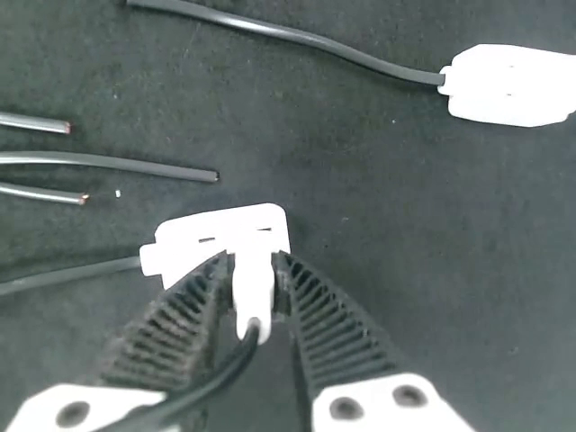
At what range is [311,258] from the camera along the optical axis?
0.181m

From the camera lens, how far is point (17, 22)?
146 millimetres

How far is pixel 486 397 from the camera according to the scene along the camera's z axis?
0.213m

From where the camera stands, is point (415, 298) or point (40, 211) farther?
point (415, 298)

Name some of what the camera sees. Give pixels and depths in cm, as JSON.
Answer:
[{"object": "socket", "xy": [220, 234], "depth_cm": 16.1}, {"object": "small white plug", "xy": [253, 292], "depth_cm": 11.6}]

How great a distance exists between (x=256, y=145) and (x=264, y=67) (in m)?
0.031

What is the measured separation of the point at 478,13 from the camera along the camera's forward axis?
0.609 feet

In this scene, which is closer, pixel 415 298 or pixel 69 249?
pixel 69 249

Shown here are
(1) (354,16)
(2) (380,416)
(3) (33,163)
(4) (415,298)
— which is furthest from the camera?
(4) (415,298)

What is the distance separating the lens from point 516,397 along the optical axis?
21.8 cm

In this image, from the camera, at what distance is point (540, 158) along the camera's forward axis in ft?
0.674

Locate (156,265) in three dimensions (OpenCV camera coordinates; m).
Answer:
(-0.049, 0.021, 0.157)

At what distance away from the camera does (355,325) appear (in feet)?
0.314

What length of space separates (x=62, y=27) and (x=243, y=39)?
0.217ft

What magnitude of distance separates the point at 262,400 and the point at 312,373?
10.2 cm

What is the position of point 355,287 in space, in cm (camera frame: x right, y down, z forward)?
(3.3, 3.5, 18.7)

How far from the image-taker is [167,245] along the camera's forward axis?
157 mm

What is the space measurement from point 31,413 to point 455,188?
7.21 inches
